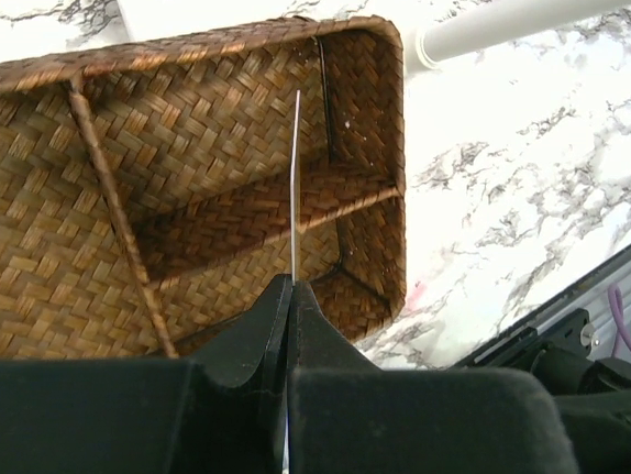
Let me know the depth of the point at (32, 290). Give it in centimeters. 23.7
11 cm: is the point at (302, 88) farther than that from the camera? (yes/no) yes
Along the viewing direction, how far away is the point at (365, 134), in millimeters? 265
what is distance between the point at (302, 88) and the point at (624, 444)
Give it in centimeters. 27.6
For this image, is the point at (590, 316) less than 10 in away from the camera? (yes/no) no
